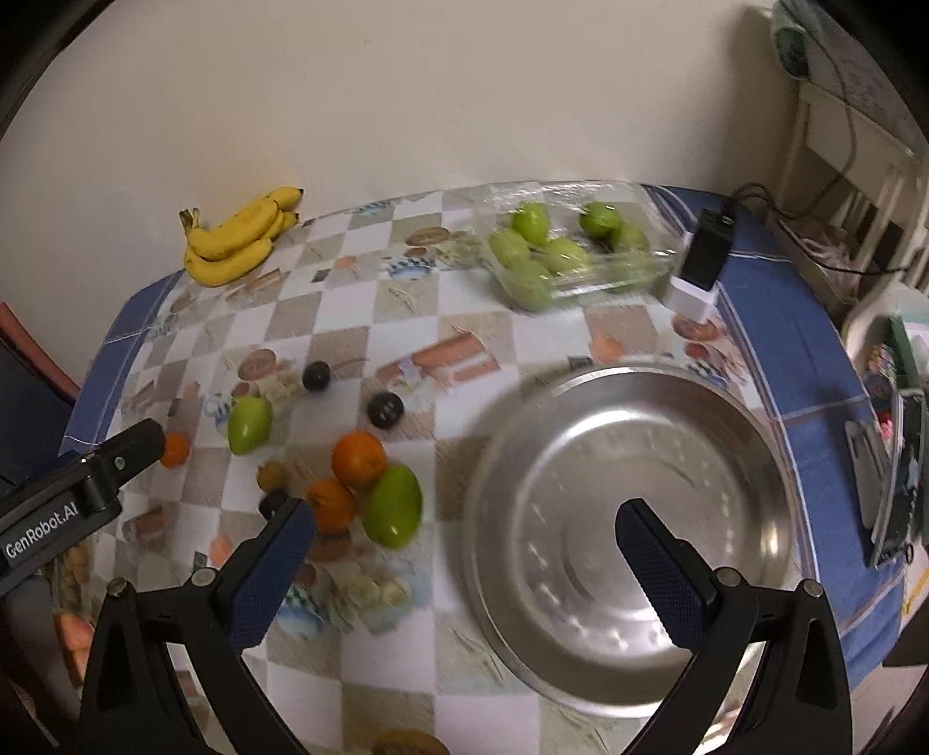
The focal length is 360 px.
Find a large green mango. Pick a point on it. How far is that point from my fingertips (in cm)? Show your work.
Where the fingertips would meet: at (465, 497), depth ≈ 12.9 cm
Large green mango: at (393, 506), depth ≈ 20.9 cm
Forward = object depth − fingertip depth = 20.9 − 12.9 = 8.0 cm
Right of the fingertips ≈ -4.3 cm
Down from the fingertips ≈ 2.9 cm
Distance = √(forward² + right² + down²) = √(8.0² + (-4.3)² + 2.9²) = 9.5 cm
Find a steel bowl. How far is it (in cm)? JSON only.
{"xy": [571, 522], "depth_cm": 21.9}
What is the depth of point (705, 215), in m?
0.222
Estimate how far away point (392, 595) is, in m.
0.210
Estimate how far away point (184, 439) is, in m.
0.282
